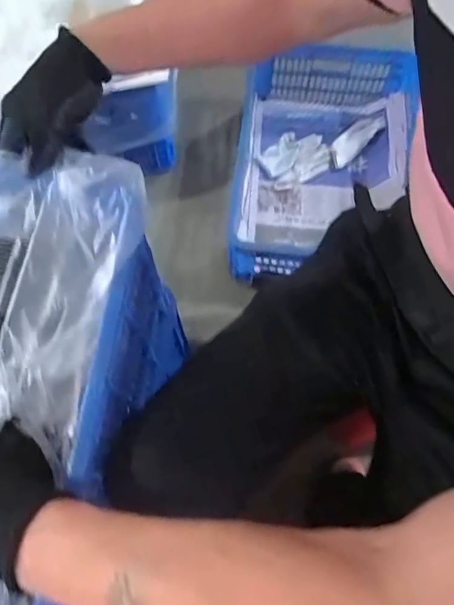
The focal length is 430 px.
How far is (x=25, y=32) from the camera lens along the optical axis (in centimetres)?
83.1

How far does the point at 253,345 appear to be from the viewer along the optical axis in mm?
445

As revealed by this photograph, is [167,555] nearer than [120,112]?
Yes

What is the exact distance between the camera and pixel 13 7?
0.839 m

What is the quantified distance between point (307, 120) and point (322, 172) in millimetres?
199

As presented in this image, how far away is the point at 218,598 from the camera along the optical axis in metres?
0.222

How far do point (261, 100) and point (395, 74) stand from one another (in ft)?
1.112

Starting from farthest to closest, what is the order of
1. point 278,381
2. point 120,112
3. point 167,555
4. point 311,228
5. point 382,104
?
point 382,104
point 311,228
point 120,112
point 278,381
point 167,555

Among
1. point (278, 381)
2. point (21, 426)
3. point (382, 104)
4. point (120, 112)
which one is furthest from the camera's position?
point (382, 104)

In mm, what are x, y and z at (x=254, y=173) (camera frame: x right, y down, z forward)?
(67, -315, 1045)

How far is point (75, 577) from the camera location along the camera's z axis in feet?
0.838

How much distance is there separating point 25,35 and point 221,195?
1.707 feet

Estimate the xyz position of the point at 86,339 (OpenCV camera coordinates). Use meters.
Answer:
(-0.136, 0.036, 0.415)

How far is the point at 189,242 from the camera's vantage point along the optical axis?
1016 mm

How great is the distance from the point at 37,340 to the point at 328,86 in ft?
3.330

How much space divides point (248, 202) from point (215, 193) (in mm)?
120

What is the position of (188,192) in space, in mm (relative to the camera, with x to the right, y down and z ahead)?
(-100, -285, 1113)

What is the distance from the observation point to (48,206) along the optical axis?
16.66 inches

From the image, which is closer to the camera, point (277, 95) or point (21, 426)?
point (21, 426)

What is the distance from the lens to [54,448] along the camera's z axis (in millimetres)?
387

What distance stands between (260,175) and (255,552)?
0.929 metres

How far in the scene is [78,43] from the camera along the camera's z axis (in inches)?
15.99

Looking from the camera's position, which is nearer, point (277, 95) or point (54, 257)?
point (54, 257)
